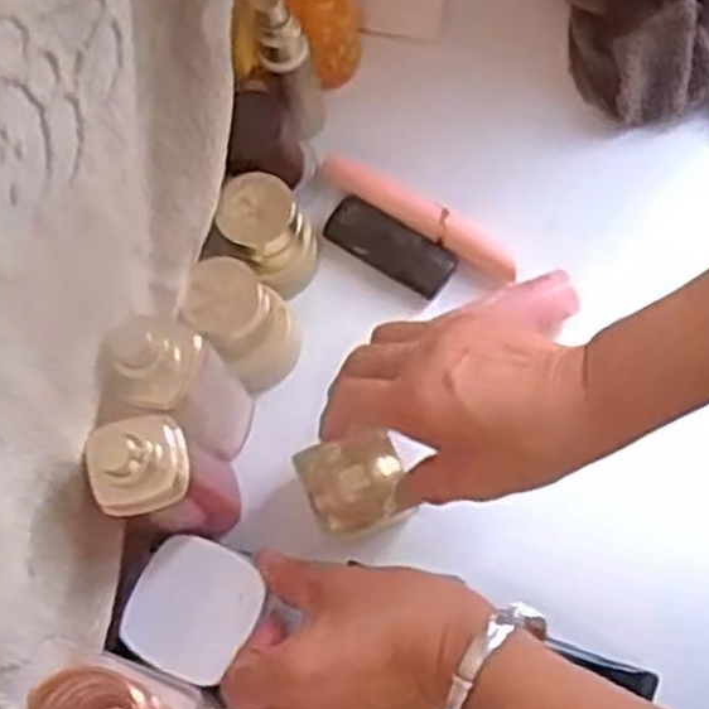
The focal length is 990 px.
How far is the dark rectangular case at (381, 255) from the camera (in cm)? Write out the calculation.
Endpoints: (330, 212), (448, 282)
Actual size ≈ 7.7 cm
Size in pixels = sqrt((448 - 330)^2 + (282 - 212)^2) = 137 px
Depth = focal length * actual size / size in pixels = 990 * 7.7 / 137 = 55.6 cm
